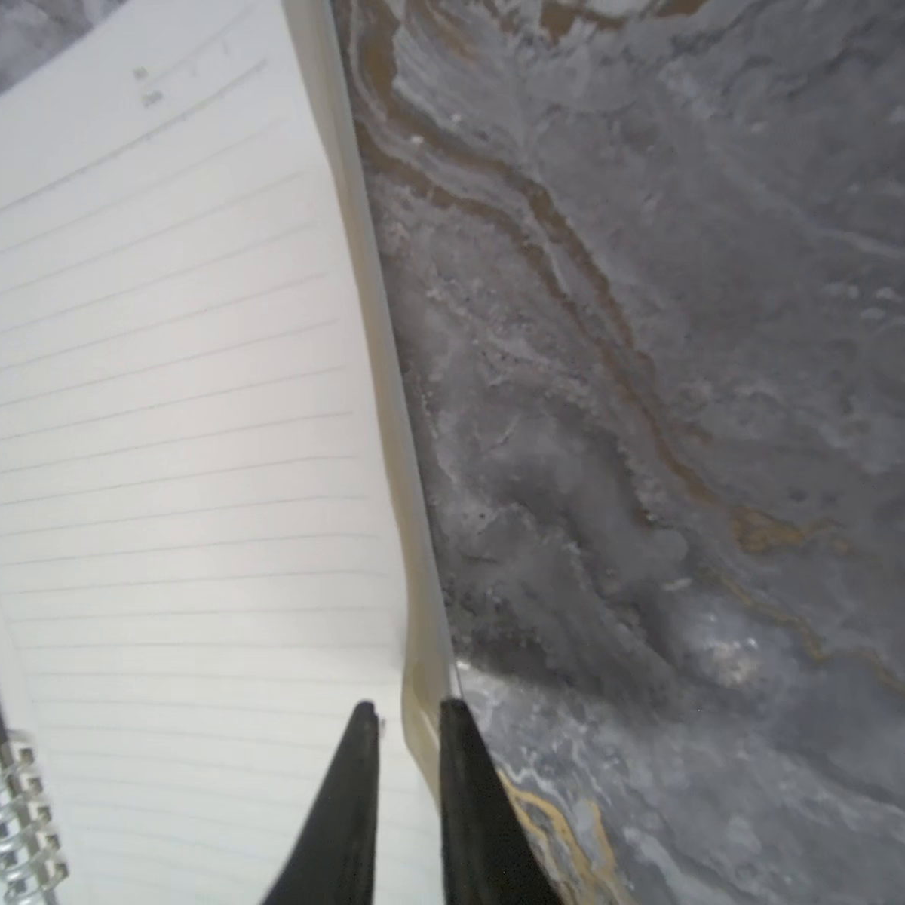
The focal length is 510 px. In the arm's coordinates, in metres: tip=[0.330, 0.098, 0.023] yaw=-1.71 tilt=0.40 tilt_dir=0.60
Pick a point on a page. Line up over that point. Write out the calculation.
Page: at (112, 253)
Where the gripper would land: (438, 681)
Offset right in the image ~ -0.073 m
Offset up in the image ~ 0.086 m
Image right, in the arm's axes = (cos(yaw), sin(yaw)) = (cos(-1.71), sin(-1.71)) = (-0.139, -0.990)
Image up, in the arm's axes = (-sin(yaw), cos(yaw)) = (0.990, -0.139)
Move = offset right * image right + offset up * image up = -0.073 * (-0.139, -0.990) + 0.086 * (0.990, -0.139) = (0.095, 0.060) m
Goal = tip + move = (0.330, 0.098) + (0.095, 0.060) = (0.425, 0.158) m
Distance to move = sqrt(0.095**2 + 0.060**2) = 0.112 m
Already lined up (within 0.02 m)? 0.112 >= 0.02, so no
